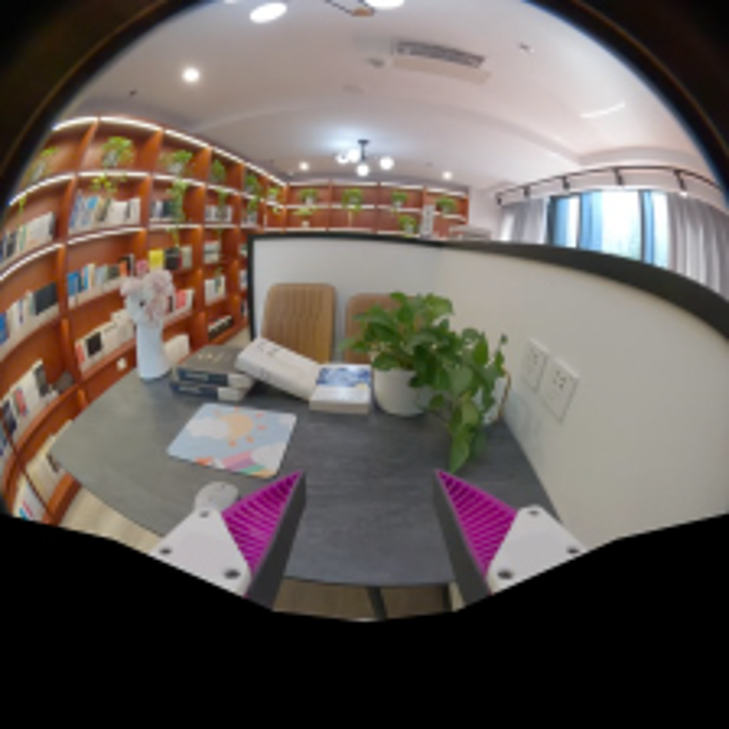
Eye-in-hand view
(1) Does the wooden chair at [301, 314] lie farther from the camera than pixel [538, 463]? Yes or no?
Solution: Yes.
(2) Does pixel [209, 278] or pixel [271, 252] sit farther from the camera?
Solution: Pixel [209, 278] lies farther out.
(3) Which has the larger depth value, the white partition at [587, 366] or the potted green plant at [437, 353]?
Solution: It's the potted green plant.
(4) What's the camera's distance to the grey desk at [343, 457]? Round it.
Solution: It's about 52 cm away.
(5) Nearer to camera: pixel [265, 291], or the pink booklet at [229, 437]?
Solution: Should be the pink booklet at [229, 437].
